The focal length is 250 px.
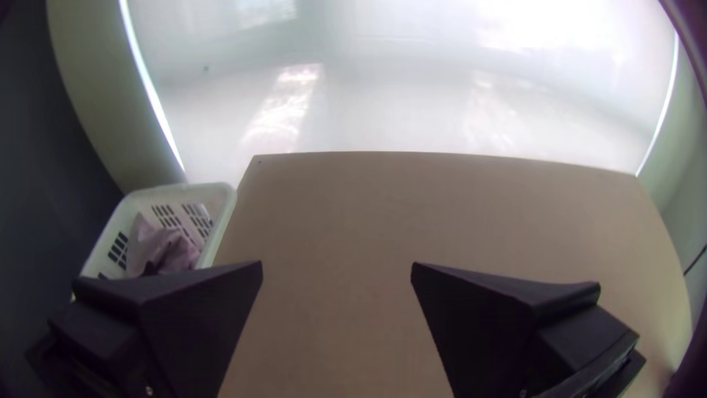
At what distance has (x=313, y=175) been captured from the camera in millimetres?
462

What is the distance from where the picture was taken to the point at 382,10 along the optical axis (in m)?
0.40

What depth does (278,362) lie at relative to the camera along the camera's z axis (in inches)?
9.77

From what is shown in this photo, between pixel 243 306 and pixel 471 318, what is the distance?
0.08m

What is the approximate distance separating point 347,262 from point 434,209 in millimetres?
163

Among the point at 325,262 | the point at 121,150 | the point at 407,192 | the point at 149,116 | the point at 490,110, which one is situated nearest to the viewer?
the point at 325,262

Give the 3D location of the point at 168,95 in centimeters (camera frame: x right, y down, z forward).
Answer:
(-47.7, -30.9, 56.1)

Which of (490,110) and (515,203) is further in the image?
(490,110)

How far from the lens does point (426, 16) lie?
389mm

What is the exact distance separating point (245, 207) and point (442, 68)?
0.50 m

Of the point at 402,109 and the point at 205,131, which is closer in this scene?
the point at 402,109

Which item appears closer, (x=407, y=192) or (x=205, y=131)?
(x=407, y=192)

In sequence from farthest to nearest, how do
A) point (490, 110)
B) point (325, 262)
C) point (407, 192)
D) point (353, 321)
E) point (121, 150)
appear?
point (121, 150) → point (490, 110) → point (407, 192) → point (325, 262) → point (353, 321)

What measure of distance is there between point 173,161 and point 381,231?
750 mm

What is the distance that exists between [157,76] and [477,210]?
2.729 ft

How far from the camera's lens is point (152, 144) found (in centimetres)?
68.9

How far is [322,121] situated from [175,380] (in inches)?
23.89

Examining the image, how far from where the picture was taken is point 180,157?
0.73 meters

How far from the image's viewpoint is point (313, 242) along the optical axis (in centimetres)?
36.1

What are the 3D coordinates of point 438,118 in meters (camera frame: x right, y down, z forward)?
(0.247, -0.206, 0.553)

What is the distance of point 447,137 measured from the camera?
0.58 metres

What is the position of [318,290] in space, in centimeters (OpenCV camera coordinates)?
(-2.2, 11.0, 31.0)

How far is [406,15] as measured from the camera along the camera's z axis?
0.40 meters
